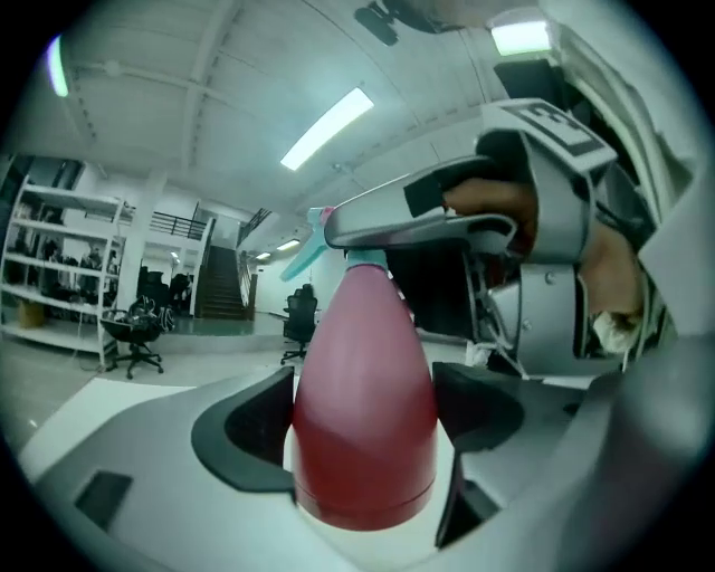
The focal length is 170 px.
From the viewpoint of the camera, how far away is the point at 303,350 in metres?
2.372

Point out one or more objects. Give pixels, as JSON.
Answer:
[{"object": "bottle", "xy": [364, 413]}]
